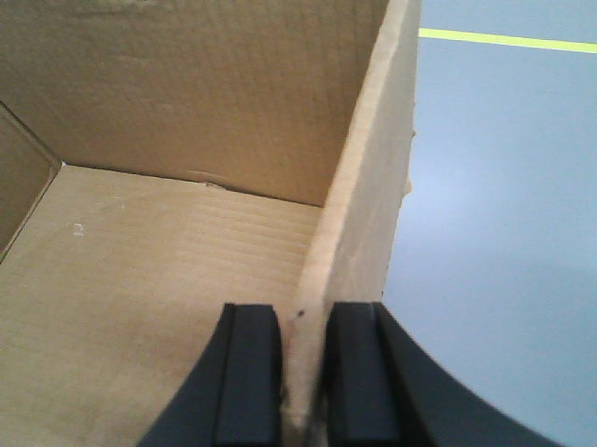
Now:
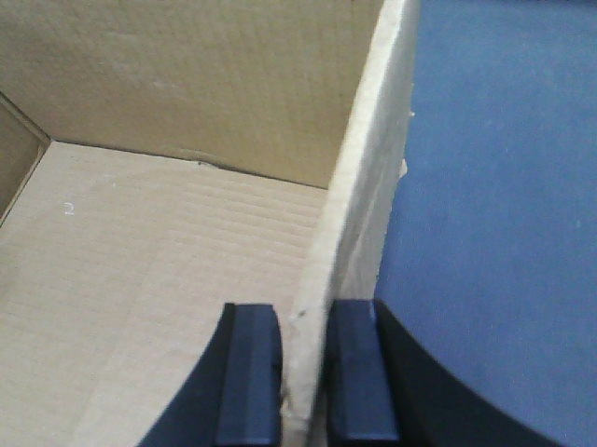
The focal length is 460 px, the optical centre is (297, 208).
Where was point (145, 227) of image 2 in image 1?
[151, 248]
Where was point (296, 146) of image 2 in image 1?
[303, 169]
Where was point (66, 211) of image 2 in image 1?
[75, 232]
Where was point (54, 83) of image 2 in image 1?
[68, 104]
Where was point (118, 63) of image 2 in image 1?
[129, 85]
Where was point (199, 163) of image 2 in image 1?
[206, 184]
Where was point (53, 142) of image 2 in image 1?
[64, 165]
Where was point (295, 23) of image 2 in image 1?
[301, 46]
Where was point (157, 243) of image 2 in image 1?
[162, 264]
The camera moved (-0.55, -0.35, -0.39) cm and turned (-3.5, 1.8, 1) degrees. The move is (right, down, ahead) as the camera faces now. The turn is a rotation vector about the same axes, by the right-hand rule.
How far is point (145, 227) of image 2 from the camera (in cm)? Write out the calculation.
Match in image 1: (151, 248)
Lens distortion: small
Corrected for the turn = (151, 248) rotated by (3.5, -1.8, -1) degrees = (136, 223)
Shift in x = 136 − 145 = -9 px, too small to triangulate
Estimated depth ≈ 33.2 cm
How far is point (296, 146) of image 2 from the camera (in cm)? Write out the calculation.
Match in image 1: (303, 169)
Lens distortion: small
Corrected for the turn = (303, 169) rotated by (3.5, -1.8, -1) degrees = (288, 141)
Shift in x = 288 − 296 = -8 px, too small to triangulate
Estimated depth ≈ 30.4 cm
